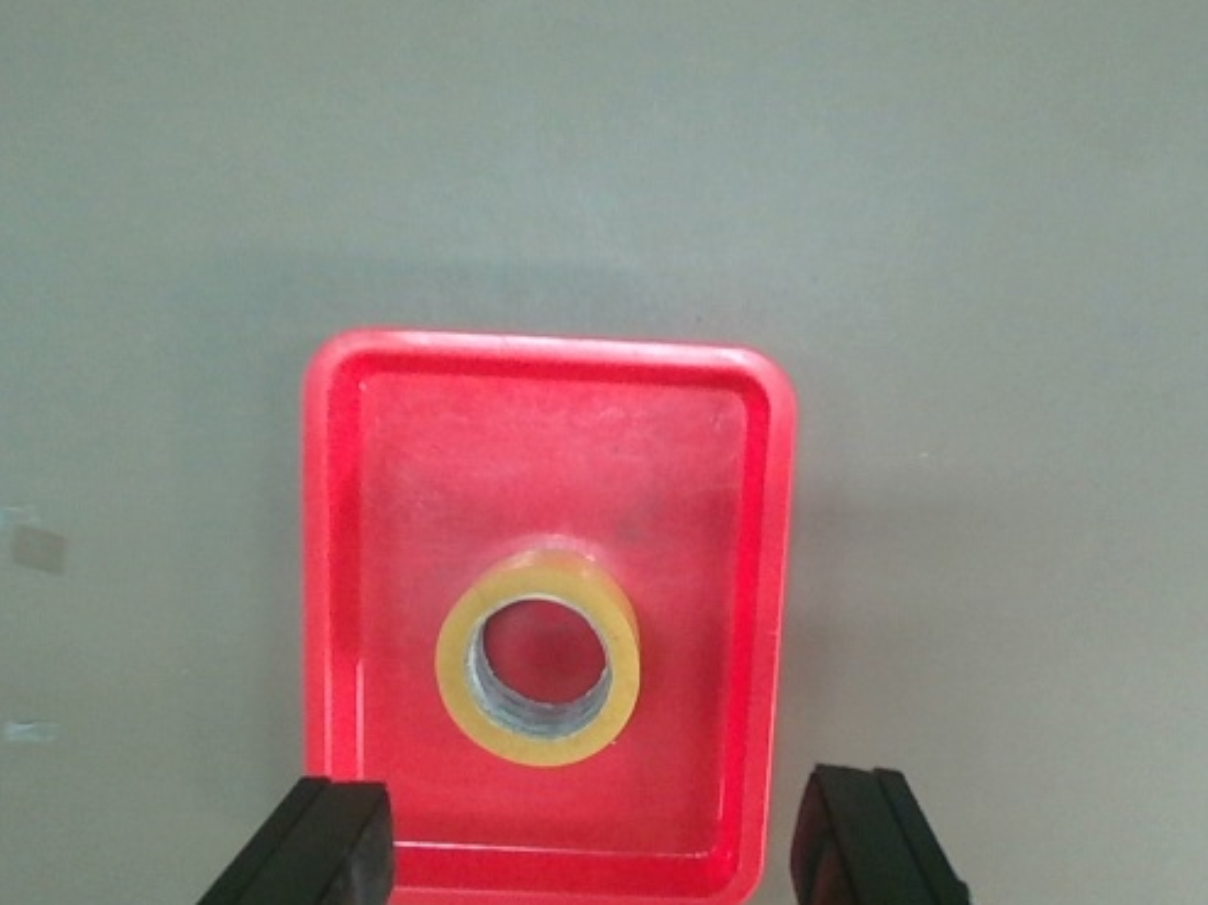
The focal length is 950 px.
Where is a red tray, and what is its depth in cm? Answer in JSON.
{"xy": [462, 452], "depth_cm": 53.9}
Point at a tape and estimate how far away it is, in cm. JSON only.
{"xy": [525, 733], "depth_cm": 49.9}
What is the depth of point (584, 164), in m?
0.517
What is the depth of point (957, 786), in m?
0.572
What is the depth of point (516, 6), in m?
0.504
